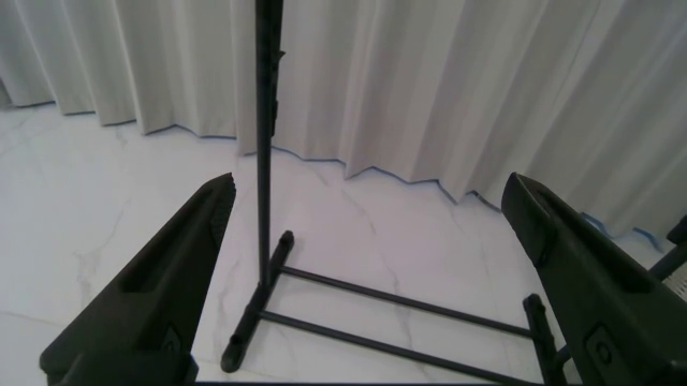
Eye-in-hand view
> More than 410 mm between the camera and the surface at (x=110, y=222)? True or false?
true
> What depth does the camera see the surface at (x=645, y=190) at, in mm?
I'd estimate 1175 mm.
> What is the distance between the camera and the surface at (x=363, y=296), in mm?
Around 928 mm.
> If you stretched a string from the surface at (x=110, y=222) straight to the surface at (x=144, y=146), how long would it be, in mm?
approx 400 mm
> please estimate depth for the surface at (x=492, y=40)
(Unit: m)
Somewhere near 1.018 m.
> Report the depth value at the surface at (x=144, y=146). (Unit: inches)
Depth: 50.2 in.
